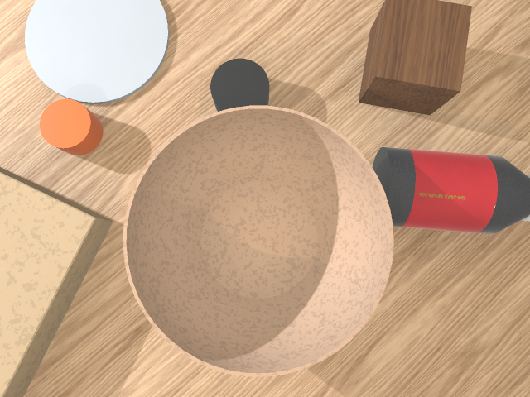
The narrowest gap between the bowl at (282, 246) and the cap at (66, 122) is 2.8 inches.
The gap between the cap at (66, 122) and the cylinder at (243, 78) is 3.2 inches.
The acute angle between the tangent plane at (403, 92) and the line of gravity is 0°.
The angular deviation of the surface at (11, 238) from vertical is 90°.
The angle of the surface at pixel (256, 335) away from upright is 30°.
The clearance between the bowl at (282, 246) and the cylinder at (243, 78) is 0.9 inches.
